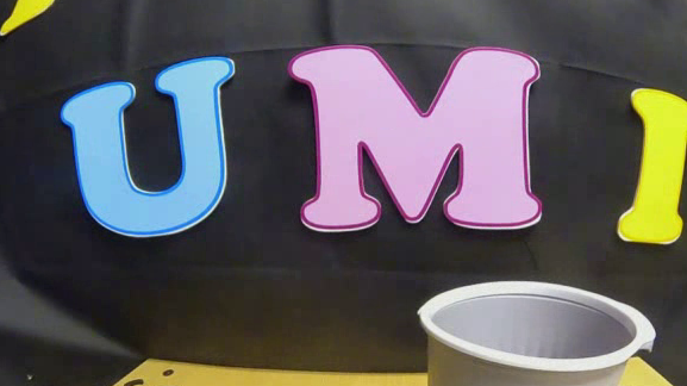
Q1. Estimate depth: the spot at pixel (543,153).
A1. 518 mm.

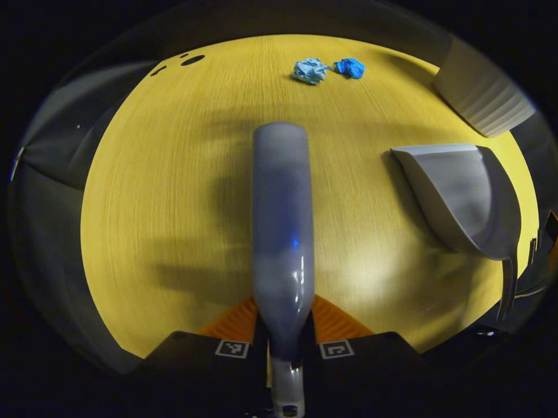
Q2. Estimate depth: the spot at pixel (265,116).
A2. 172 mm.

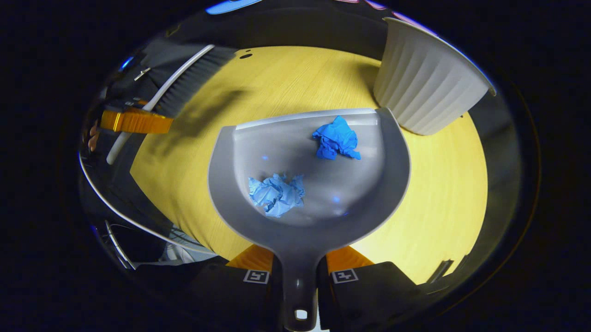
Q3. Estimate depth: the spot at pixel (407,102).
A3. 141 mm.

